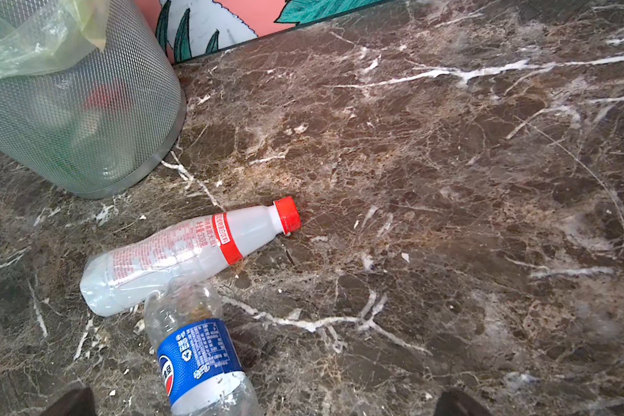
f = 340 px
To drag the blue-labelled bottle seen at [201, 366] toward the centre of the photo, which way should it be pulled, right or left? right
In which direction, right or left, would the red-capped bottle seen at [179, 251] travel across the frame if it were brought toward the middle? right
